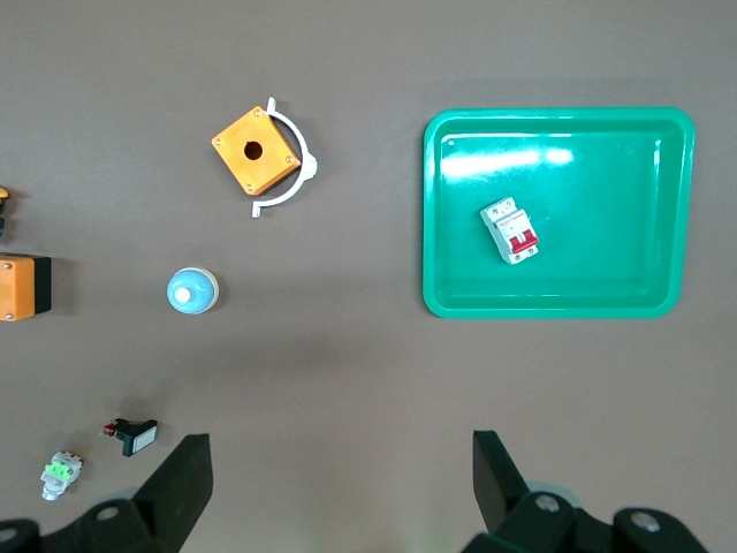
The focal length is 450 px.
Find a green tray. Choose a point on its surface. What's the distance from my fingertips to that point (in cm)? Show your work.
Where the fingertips would meet: at (341, 440), depth ≈ 16.4 cm
Green tray: at (443, 288), depth ≈ 60.1 cm
Forward = object depth − fingertip depth = 60.1 − 16.4 = 43.7 cm
Right of the fingertips ≈ 10.9 cm
Down from the fingertips ≈ -4.6 cm
Total distance = √(forward² + right² + down²) = √(43.7² + 10.9² + (-4.6)²) = 45.3 cm
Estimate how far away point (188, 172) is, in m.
0.59
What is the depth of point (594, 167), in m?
0.57
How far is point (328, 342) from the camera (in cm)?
61.8
